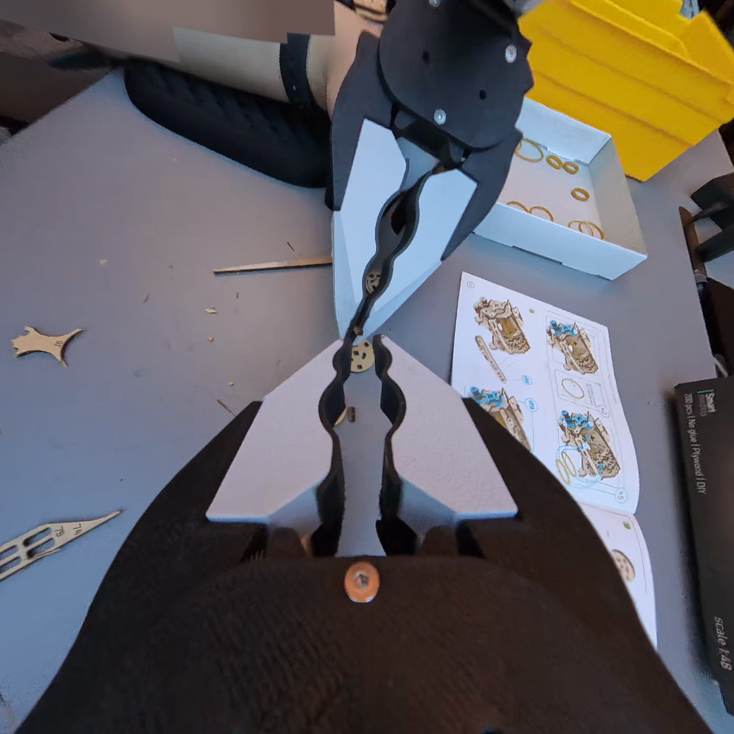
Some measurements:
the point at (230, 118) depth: 229 mm
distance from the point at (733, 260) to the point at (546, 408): 388 mm
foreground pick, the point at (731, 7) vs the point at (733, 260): the point at (733, 260)
